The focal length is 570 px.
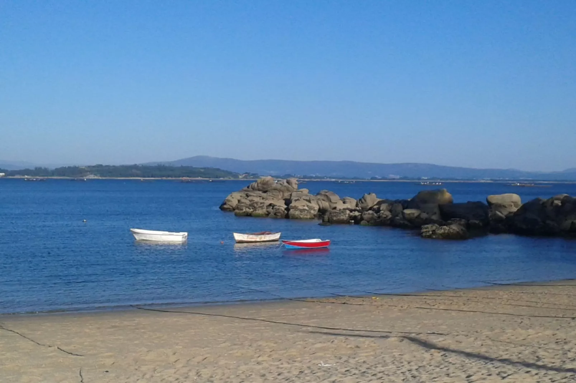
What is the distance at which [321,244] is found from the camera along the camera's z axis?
4000 cm

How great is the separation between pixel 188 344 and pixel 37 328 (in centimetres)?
514

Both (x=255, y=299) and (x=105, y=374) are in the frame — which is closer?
(x=105, y=374)

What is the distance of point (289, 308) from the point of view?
1984 centimetres

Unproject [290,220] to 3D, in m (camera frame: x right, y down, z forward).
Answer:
(0.31, 3.32, 64.75)

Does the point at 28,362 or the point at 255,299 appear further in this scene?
the point at 255,299

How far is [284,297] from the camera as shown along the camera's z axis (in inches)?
890

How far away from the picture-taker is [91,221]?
202ft

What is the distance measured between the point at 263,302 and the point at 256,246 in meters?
20.2

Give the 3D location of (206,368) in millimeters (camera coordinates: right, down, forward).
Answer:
(-1635, 3562, 11484)

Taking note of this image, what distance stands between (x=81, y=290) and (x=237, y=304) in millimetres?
7303

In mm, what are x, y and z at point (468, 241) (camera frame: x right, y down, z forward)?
(14445, 3994, 45562)

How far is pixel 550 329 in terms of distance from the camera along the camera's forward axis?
14172 millimetres

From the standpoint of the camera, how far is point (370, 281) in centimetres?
2727

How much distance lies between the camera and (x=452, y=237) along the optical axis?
46.5 metres

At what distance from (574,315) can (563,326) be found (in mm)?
2888

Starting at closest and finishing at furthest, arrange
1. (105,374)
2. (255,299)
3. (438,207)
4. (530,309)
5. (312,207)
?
(105,374), (530,309), (255,299), (438,207), (312,207)

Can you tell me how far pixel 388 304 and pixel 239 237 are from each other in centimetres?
2323

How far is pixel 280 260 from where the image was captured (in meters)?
34.7

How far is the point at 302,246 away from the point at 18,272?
18.0 meters

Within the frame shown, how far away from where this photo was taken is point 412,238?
47.1 metres

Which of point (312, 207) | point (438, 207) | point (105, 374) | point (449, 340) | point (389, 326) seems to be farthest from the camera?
point (312, 207)

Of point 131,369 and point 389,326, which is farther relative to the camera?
point 389,326
